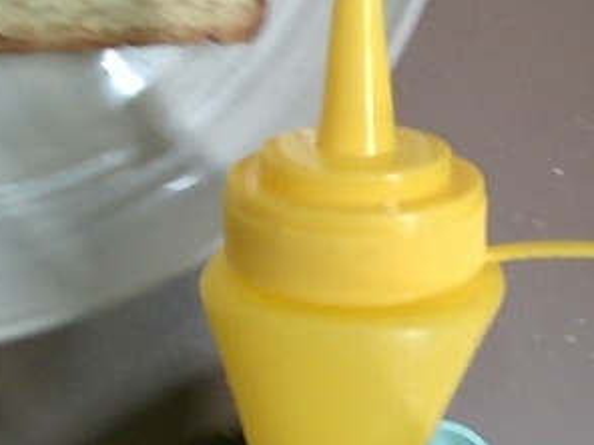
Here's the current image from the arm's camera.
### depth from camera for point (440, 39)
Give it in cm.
22.9

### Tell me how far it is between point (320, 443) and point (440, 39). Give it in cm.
15.7

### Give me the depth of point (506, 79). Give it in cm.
25.2

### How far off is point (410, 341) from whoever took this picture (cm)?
9.7

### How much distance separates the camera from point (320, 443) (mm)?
102

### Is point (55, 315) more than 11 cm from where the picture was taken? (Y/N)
Y

